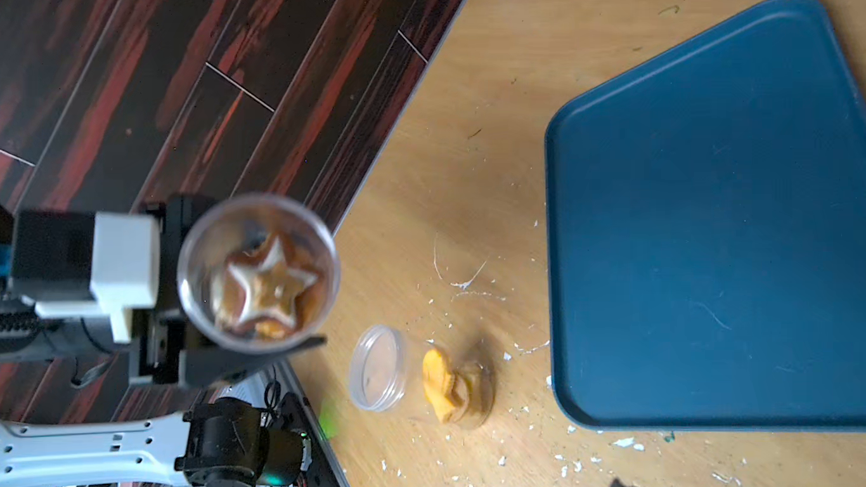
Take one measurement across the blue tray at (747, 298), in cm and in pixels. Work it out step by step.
Physical size ≈ 30.7 cm
Edge pixels: (635, 68), (783, 428)
Size in pixels = √((783 − 635)² + (428 − 68)²) = 389 px
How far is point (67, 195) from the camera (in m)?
0.585
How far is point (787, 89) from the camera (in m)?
0.313
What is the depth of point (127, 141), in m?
0.598
